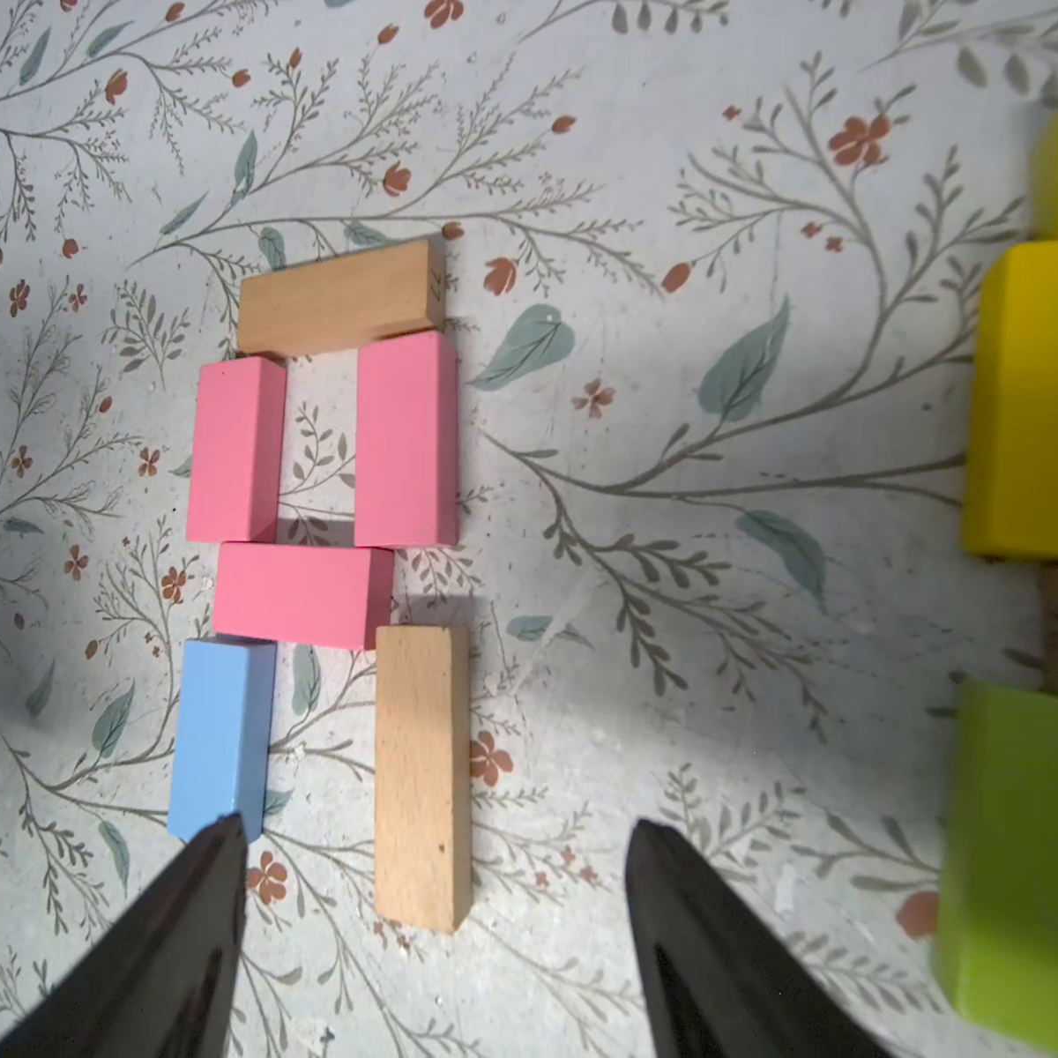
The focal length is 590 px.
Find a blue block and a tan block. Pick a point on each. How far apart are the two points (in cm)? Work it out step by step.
Blue block: pixel (219, 733), depth ~ 19.5 cm
Tan block: pixel (422, 769), depth ~ 16.6 cm
Offset in the image plane ~ 6.8 cm
Depth offset = 19.5 - 16.6 = 2.9 cm
Distance = sqrt(offset in the image plane**2 + depth offset**2) = sqrt(6.8**2 + 2.9**2) = 7.4 cm
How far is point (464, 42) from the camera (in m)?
0.204
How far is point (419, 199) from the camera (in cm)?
20.4
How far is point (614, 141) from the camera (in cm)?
17.8
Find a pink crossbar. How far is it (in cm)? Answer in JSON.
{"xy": [303, 597], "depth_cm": 18.8}
